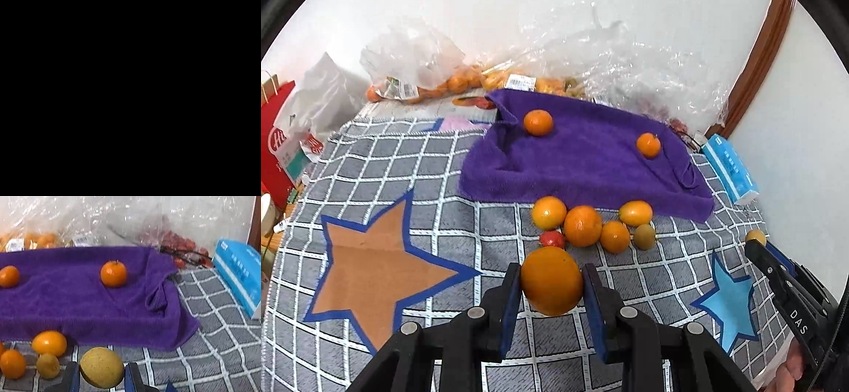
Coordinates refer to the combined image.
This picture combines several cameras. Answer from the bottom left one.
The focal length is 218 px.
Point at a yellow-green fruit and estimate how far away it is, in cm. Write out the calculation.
Pixel: (101, 368)
Opposite edges: (86, 352), (118, 384)
Apparent size = √((118 - 86)² + (384 - 352)²) = 45 px
True size ≈ 2.6 cm
Distance from the camera = focal length · true size / apparent size = 218 · 2.6 / 45 = 12.6 cm
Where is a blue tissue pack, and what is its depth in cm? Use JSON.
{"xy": [253, 279], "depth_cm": 26.7}
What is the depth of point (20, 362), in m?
0.227
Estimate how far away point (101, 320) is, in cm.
24.9
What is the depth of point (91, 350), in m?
0.123
